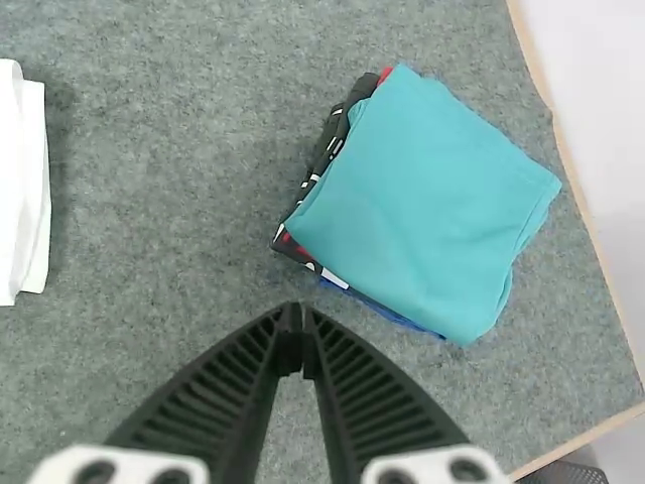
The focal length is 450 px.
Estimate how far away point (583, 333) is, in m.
0.430
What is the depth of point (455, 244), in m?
0.301
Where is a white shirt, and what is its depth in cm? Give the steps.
Position in the image: (23, 180)
Endpoints: (25, 80), (25, 291)
Span in the image = 291 - 80 = 211 px
Actual span ≈ 13.2 cm
Depth = focal length * actual span / span in the image = 450 * 13.2 / 211 = 28.2 cm
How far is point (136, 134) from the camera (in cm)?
31.6
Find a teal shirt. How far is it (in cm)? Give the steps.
Position in the image: (429, 201)
Endpoints: (312, 150), (521, 251)
Span in the image = sqrt((521 - 312)^2 + (251 - 150)^2) = 232 px
Actual span ≈ 16.8 cm
Depth = focal length * actual span / span in the image = 450 * 16.8 / 232 = 32.6 cm
